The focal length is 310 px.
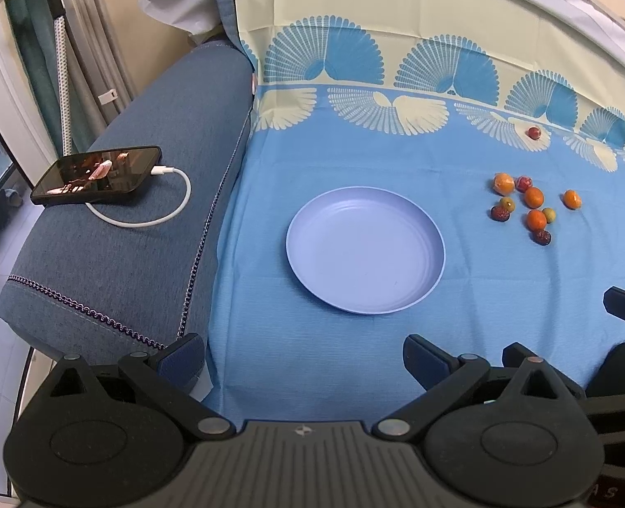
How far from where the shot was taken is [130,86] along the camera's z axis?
0.775m

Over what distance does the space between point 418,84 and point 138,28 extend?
84.9 centimetres

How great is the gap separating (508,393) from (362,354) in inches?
10.14

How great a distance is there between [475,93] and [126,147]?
2.408ft

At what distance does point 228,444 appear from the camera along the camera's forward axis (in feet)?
0.170

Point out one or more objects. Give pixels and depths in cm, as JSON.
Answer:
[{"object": "blue cloth", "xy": [356, 151], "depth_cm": 53.0}]

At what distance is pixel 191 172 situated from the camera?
0.339 metres

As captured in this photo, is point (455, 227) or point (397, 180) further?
point (397, 180)

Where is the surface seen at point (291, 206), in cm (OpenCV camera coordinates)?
(-3.1, -6.9, 44.6)

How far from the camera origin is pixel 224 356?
11.95 inches

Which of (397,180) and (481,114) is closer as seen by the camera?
(397,180)

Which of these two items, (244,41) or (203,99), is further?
(244,41)

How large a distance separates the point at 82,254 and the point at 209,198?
197 millimetres

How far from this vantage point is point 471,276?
36.2 centimetres

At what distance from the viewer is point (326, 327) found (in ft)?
1.090

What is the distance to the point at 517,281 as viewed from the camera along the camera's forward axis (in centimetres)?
35.1

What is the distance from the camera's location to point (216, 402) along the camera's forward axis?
10.80 inches

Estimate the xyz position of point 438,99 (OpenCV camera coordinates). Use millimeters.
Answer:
(298, -365, 616)
